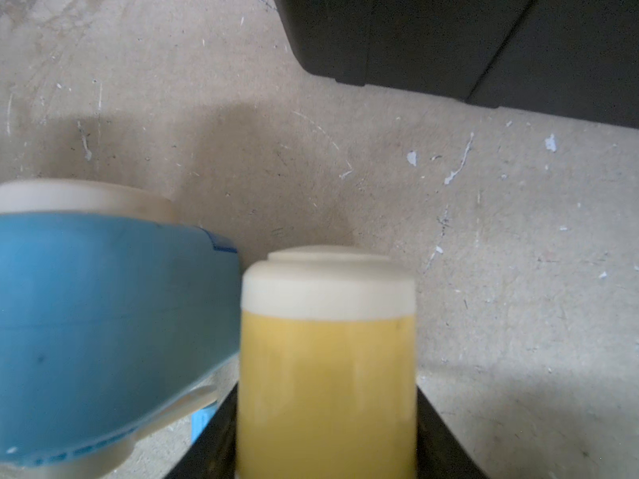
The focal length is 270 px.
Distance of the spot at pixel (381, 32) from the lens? 4.3 inches
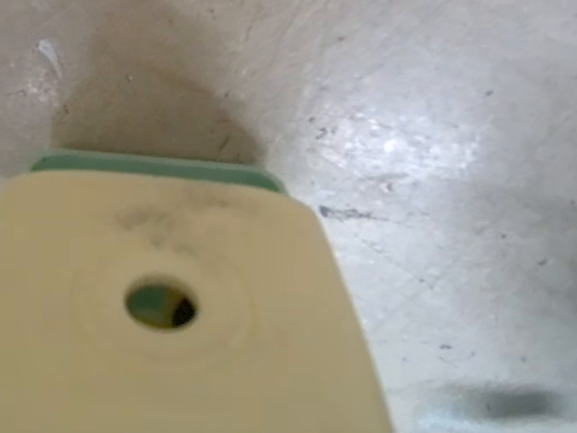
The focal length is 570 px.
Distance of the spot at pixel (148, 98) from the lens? 4.7 inches
